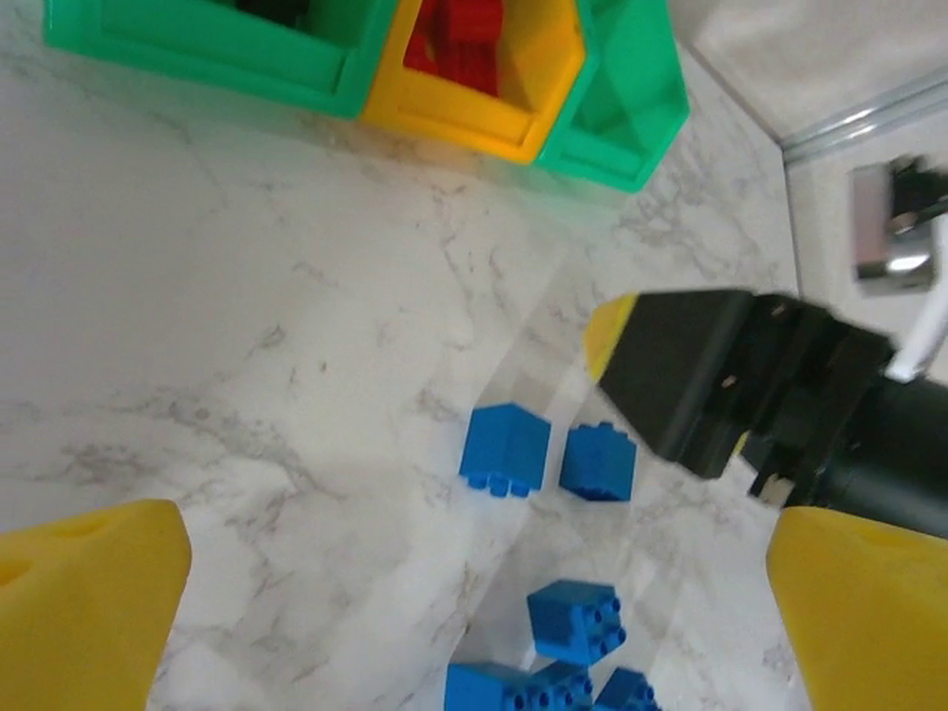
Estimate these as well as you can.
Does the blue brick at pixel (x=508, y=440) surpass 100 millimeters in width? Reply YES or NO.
NO

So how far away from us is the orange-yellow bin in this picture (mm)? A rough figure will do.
roughly 333 millimeters

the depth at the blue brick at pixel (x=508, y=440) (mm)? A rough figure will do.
roughly 294 millimeters

